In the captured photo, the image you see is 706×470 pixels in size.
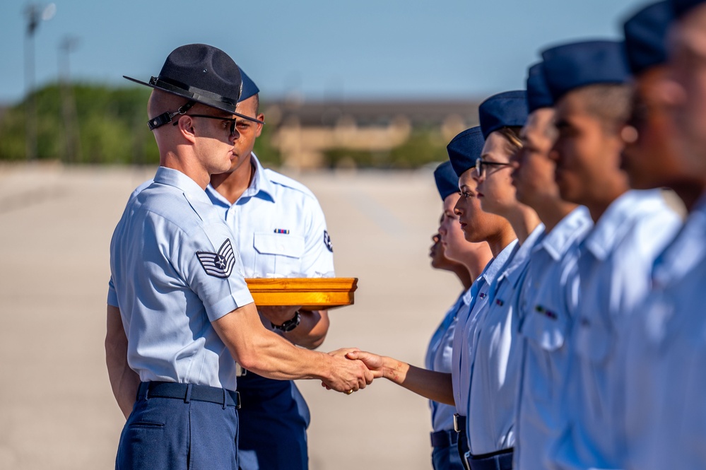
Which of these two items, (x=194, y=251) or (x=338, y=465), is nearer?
(x=194, y=251)

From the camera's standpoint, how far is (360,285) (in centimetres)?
1891

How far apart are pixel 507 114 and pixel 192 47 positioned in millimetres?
1416

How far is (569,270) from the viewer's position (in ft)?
7.20

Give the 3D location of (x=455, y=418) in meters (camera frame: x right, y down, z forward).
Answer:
(0.37, 0.67, 3.37)

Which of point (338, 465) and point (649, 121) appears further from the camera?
point (338, 465)

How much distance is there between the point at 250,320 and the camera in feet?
11.0

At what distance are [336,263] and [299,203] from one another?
17522 millimetres

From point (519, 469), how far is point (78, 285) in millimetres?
17851

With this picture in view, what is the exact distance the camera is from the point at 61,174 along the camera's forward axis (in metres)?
51.6

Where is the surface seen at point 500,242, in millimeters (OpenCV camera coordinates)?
(555, 27, 3463)

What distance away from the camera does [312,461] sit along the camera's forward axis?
25.4 feet

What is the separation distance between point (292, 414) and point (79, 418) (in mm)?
5371

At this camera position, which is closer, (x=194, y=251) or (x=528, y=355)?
(x=528, y=355)

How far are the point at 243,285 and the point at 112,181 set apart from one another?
45567 mm

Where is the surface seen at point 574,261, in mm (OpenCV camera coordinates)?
(529, 64, 2203)

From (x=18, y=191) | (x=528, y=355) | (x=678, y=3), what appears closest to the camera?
(x=678, y=3)

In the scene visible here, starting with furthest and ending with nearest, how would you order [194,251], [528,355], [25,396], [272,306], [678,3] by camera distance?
[25,396] → [272,306] → [194,251] → [528,355] → [678,3]

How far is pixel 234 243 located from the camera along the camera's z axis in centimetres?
344

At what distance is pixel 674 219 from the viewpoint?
77.4 inches

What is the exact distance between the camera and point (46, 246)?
26.6 metres

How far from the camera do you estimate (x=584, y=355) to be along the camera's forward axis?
2025 millimetres

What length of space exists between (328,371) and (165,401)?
0.73 m
